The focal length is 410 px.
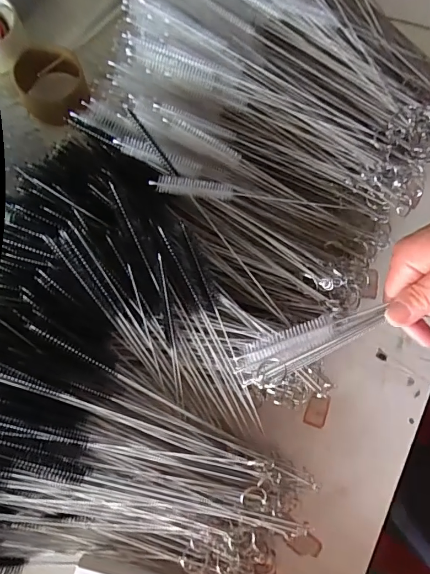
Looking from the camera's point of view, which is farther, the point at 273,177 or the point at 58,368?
the point at 273,177

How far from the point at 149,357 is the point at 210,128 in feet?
0.756

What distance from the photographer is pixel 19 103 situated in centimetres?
52.9

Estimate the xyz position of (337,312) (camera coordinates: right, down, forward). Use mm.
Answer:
(124, 26, 421)

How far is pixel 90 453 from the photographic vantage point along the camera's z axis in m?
0.360

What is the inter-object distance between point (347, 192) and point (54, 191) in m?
0.314

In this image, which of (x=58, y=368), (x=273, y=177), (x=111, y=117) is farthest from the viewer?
(x=273, y=177)

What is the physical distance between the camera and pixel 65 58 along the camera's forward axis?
516mm

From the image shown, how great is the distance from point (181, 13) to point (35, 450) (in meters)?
0.432

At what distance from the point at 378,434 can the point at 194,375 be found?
0.712 ft

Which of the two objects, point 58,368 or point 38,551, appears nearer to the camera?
point 58,368

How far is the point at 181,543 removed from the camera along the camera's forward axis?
0.387m

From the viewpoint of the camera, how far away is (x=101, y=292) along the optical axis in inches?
14.42

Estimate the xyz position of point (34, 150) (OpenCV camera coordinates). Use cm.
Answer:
(-20.6, -15.5, 47.2)

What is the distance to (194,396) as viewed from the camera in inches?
15.77

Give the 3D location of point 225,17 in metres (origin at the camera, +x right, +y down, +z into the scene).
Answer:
(0.010, -0.276, 0.425)

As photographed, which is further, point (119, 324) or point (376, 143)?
point (376, 143)

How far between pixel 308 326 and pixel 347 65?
1.005 ft

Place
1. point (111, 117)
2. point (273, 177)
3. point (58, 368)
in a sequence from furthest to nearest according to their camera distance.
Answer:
point (273, 177) → point (111, 117) → point (58, 368)

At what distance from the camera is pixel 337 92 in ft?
1.489

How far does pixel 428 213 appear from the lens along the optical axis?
2.287 ft

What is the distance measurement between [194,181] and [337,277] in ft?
0.574

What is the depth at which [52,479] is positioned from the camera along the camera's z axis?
353 mm
